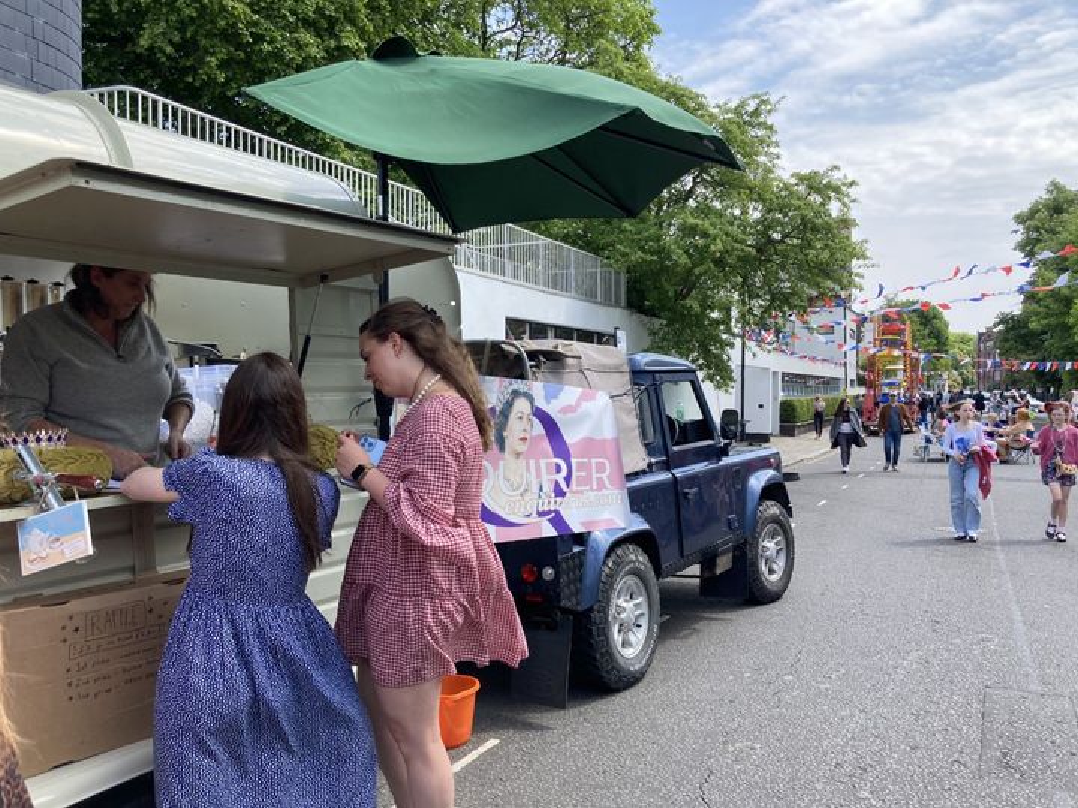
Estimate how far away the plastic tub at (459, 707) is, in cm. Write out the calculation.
Edge pixels: (462, 674), (450, 750)
Physical size ≈ 34.9 cm
Size in the image = √((462 - 450)² + (750 - 674)²) = 77 px
Focal length ≈ 870 px
Depth = focal length × physical size / size in the image = 870 × 34.9 / 77 = 394.3 cm
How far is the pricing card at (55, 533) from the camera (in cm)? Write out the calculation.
Edge pixels: (18, 547), (90, 525)
Physical size ≈ 20.0 cm
Size in the image = √((90 - 18)² + (547 - 525)²) = 75 px
Depth = focal length × physical size / size in the image = 870 × 20.0 / 75 = 232.0 cm
